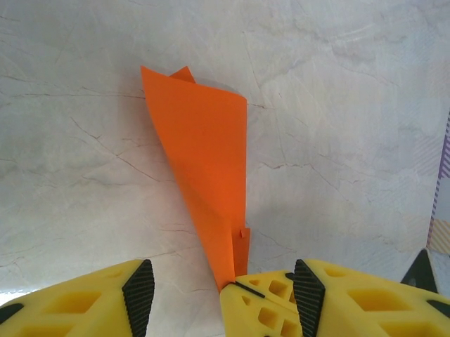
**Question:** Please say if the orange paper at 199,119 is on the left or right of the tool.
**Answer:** left

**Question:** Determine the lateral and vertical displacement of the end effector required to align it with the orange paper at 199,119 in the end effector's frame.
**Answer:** left by 1.5 cm, then up by 2.2 cm

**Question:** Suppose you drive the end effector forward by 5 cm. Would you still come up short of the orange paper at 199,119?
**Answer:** yes

